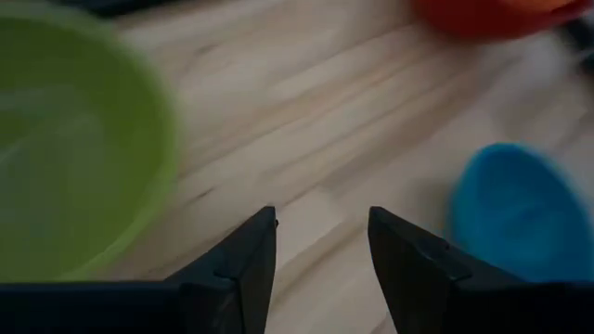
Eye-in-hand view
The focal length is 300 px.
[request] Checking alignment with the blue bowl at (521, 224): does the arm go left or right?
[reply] Pretty sure it's right.
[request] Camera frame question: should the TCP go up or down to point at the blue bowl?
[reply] Down from the camera's view.
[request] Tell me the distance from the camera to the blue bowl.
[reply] Its depth is about 322 mm.
